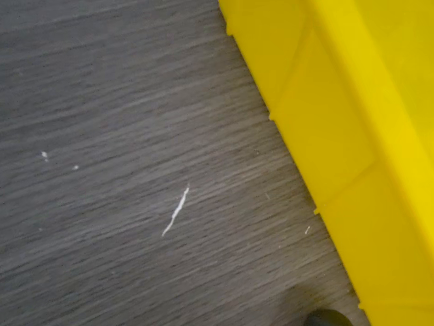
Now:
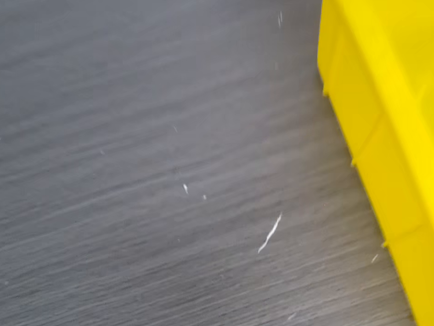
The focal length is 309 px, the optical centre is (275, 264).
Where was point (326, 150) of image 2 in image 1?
[237, 104]
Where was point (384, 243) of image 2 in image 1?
[315, 212]
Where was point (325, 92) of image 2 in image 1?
[229, 33]
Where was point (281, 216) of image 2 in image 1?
[188, 187]
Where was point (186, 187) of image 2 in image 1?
[45, 154]
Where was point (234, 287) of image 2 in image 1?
[133, 285]
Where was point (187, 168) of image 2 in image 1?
[44, 128]
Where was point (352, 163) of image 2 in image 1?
[270, 120]
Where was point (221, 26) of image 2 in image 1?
out of view
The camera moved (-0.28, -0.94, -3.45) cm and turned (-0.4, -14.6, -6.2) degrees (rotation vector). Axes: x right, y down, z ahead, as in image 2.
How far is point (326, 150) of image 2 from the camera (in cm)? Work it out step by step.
In image 1: (237, 104)
Lens distortion: small, but non-square pixels can throw off triangulation
Depth by eye ~ 17.9 cm
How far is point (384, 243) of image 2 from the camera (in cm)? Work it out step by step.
In image 1: (315, 212)
Lens distortion: small
Corrected for the turn = (315, 212) rotated by (0.4, 14.6, 6.2) degrees = (406, 215)
Shift in y = 215 - 243 = -28 px
Pixels from centre = 215 - 264 = -49 px
Depth = (focal length * move down - pixels from centre * move ahead) / shift = (309 * (-0.94) - (-49) * (-3.45)) / (-28) = (-290.46 - 169.05) / (-28) = -459.51 / (-28) = 16.4 cm
